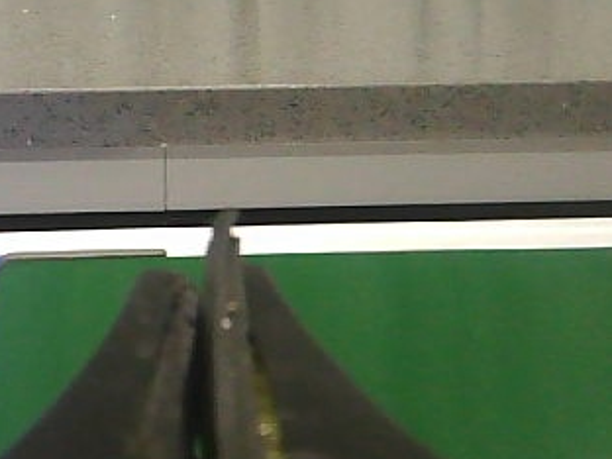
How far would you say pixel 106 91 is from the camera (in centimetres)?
57.6

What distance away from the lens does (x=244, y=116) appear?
597mm

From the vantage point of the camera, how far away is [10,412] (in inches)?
13.30

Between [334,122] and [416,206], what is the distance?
0.288 feet

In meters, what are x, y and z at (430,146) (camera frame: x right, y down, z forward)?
(0.080, -0.054, 0.629)

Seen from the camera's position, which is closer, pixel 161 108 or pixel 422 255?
pixel 422 255

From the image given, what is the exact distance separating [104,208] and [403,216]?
0.649 feet

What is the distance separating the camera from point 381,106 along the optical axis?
607mm

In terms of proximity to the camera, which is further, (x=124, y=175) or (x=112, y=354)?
(x=124, y=175)

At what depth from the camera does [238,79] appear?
23.69 inches

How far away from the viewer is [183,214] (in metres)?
0.63

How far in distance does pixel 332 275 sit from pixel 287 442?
352 millimetres

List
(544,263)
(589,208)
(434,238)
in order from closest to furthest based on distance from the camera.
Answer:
(544,263) < (434,238) < (589,208)

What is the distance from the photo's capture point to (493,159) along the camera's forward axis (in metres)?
0.64

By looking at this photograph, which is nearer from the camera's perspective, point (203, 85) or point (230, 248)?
point (230, 248)

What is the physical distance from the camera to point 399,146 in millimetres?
625

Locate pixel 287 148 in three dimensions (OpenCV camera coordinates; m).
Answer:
(-0.012, -0.052, 0.617)

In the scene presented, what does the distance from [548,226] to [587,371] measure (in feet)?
0.94

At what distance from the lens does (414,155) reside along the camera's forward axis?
0.63 meters

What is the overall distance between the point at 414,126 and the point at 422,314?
23.3 centimetres

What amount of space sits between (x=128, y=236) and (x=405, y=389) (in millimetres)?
294

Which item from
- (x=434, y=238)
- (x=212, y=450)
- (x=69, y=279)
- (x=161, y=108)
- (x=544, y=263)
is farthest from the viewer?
(x=434, y=238)

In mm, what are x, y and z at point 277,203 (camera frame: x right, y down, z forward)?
(-19, -17, 637)
